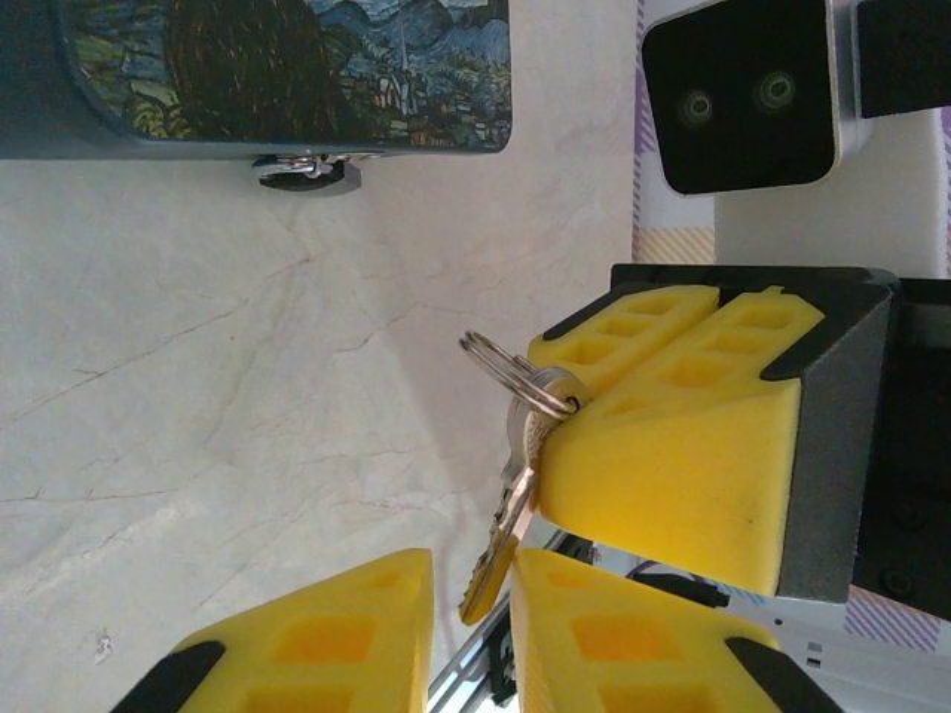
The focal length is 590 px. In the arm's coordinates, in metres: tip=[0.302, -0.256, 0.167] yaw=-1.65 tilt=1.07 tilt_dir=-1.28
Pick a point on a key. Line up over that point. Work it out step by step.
Key: pixel (508, 505)
Going straight down, the gripper lands at: (26, 450)
Error right in the picture ~ 0.002 m
Error up in the picture ~ 0.013 m (measured parallel to the ground, though from here the point appears below the landing spot)
Picture right, in the arm's axes = (cos(yaw), sin(yaw)) = (cos(-1.65), sin(-1.65)) = (-0.079, -0.997)
Picture up, in the arm's axes = (-sin(yaw), cos(yaw)) = (0.997, -0.079)
Move = error right * picture right + error up * picture up = 0.002 * (-0.079, -0.997) + 0.013 * (0.997, -0.079) = (0.013, -0.003) m
Goal = tip + move = (0.302, -0.256) + (0.013, -0.003) = (0.315, -0.259) m
Distance to move = sqrt(0.013**2 + (-0.003)**2) = 0.013 m
Lined up already (within 0.02 m)? 0.013 < 0.02, so yes
